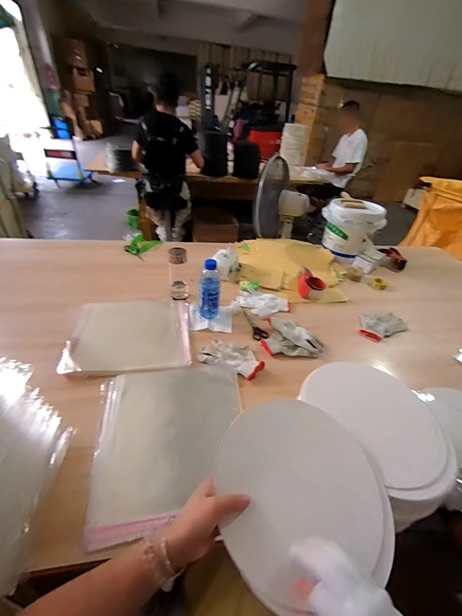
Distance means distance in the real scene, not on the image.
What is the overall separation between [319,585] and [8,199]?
2750 millimetres

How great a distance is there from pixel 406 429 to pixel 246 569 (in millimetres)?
345

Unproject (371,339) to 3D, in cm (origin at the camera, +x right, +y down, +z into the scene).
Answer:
(46.7, 10.6, 88.8)

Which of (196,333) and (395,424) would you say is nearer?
(395,424)

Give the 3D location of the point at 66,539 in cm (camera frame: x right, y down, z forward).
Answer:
(-27.0, 38.1, 43.8)

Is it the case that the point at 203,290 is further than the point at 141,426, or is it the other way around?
the point at 203,290

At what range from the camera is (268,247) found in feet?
4.22

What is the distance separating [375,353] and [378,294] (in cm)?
38.9

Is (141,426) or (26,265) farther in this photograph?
(26,265)

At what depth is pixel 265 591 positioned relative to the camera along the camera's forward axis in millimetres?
301

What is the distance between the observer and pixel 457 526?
2.241ft

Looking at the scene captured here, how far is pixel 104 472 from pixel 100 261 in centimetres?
85.5

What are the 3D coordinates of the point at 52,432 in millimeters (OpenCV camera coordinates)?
(-353, 245, 526)

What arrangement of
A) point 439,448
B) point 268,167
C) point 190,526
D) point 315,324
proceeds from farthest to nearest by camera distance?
point 268,167, point 315,324, point 439,448, point 190,526

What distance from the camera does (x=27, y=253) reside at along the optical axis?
1066 millimetres

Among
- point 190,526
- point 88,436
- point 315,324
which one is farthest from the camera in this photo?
point 315,324

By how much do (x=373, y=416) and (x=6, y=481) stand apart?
2.030 ft

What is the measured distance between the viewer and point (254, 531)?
14.07 inches

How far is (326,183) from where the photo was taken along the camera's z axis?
257.8cm

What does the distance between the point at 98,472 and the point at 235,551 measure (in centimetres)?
32.5

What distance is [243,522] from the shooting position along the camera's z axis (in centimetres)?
36.5

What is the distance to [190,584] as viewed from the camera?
22.13 inches

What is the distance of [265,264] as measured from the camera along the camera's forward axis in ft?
3.89
